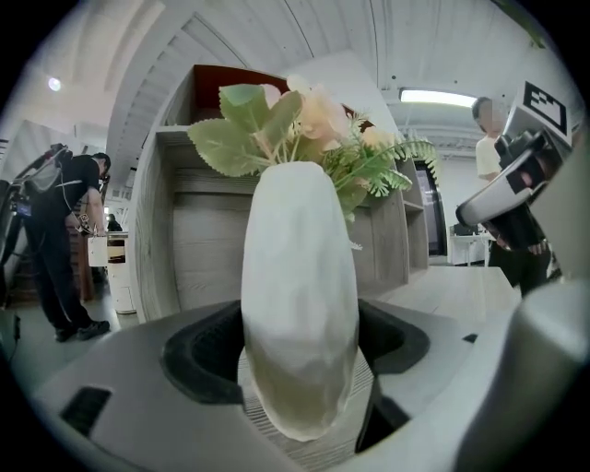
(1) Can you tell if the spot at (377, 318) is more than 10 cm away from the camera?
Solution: no
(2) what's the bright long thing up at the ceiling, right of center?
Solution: a light fixture
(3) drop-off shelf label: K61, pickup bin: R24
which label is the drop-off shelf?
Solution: K61
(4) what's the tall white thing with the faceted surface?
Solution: a vase
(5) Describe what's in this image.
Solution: A gripper holds a white vase of artificial-looking flowers in front of a grey wood shelf unit, with people in the room on both sides.
